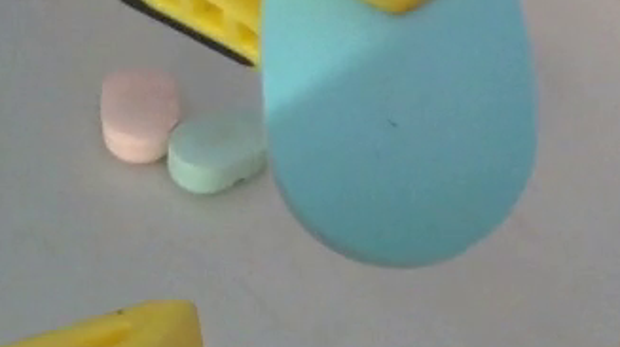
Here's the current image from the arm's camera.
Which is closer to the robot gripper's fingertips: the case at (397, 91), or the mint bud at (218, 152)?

case

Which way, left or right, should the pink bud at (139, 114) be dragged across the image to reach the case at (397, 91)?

right

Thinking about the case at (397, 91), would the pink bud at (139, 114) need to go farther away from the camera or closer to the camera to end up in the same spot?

closer

